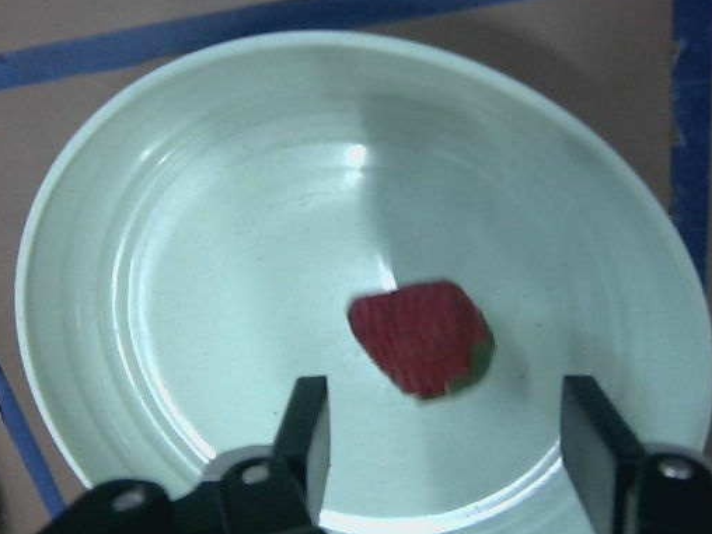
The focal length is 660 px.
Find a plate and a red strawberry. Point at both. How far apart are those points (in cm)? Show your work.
Plate: at (281, 177), depth ≈ 18.2 cm
Red strawberry: at (423, 332), depth ≈ 18.3 cm
Offset across the image ≈ 5.9 cm
Depth offset = 18.3 - 18.2 = 0.1 cm
Distance = √(offset across the image² + depth offset²) = √(5.9² + 0.1²) = 5.9 cm
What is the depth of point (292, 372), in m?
0.210
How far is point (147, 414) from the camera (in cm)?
22.0
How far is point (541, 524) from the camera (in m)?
0.212
